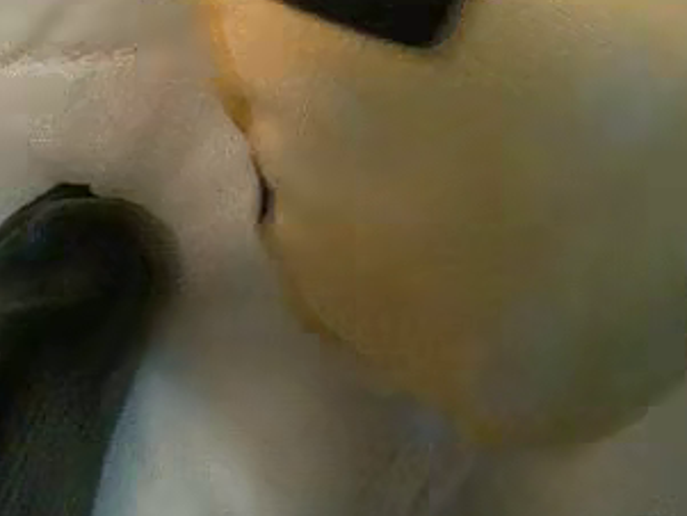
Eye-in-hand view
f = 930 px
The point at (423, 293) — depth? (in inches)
3.5 inches.
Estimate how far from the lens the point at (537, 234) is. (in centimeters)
8.7 centimeters.
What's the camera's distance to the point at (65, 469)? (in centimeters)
7.7 centimeters.
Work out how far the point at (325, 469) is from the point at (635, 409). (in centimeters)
3.6 centimeters.
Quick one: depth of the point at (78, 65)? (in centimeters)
9.0 centimeters.
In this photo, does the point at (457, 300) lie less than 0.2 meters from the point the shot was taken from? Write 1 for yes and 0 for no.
1
